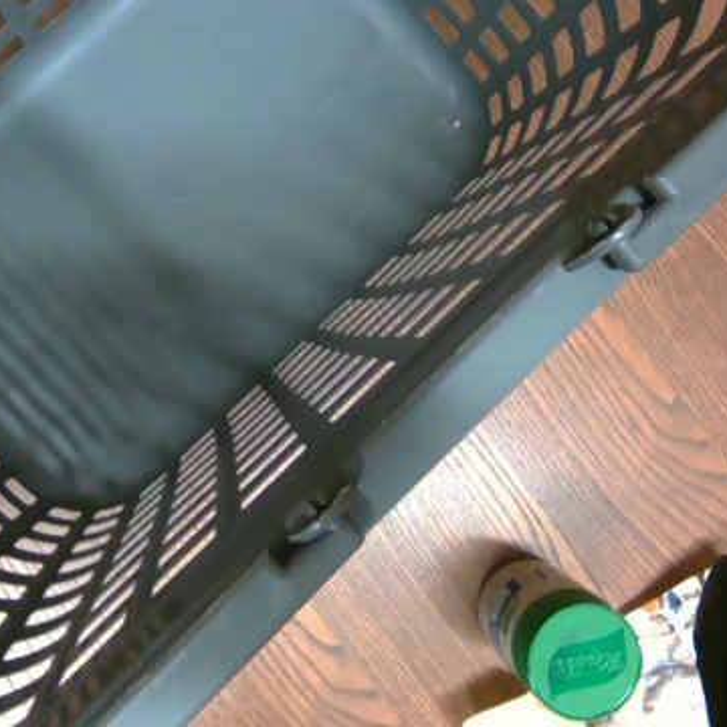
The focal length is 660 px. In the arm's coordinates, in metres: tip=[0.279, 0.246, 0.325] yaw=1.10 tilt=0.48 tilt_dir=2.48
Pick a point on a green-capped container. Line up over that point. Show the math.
Green-capped container: pixel (564, 637)
Spot straight below the gripper: (282, 540)
Offset right in the picture ≈ 0.170 m
Offset up in the picture ≈ -0.110 m
Picture right, in the arm's axes = (cos(yaw), sin(yaw)) = (cos(1.10), sin(1.10)) = (0.454, 0.891)
Picture up, in the arm's axes = (-sin(yaw), cos(yaw)) = (-0.891, 0.454)
Move = offset right · picture right + offset up · picture up = 0.170 · (0.454, 0.891) + (-0.110) · (-0.891, 0.454) = (0.175, 0.102) m
New position = tip + move = (0.279, 0.246) + (0.175, 0.102) = (0.454, 0.348) m
Length of the move = √(0.175² + 0.102²) = 0.203 m
Already lined up (within 0.02 m)? 0.203 ≥ 0.02, so no
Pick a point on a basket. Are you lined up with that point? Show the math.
Basket: pixel (25, 209)
Spot straight below the gripper: (282, 540)
Offset right in the picture ≈ -0.136 m
Offset up in the picture ≈ 0.128 m
Picture right, in the arm's axes = (cos(yaw), sin(yaw)) = (cos(1.10), sin(1.10)) = (0.454, 0.891)
Picture up, in the arm's axes = (-sin(yaw), cos(yaw)) = (-0.891, 0.454)
Move = offset right · picture right + offset up · picture up = -0.136 · (0.454, 0.891) + 0.128 · (-0.891, 0.454) = (-0.176, -0.063) m
New position = tip + move = (0.279, 0.246) + (-0.176, -0.063) = (0.103, 0.183) m
Length of the move = √((-0.176)² + (-0.063)²) = 0.187 m
Lined up (within 0.02 m)? 0.187 ≥ 0.02, so no
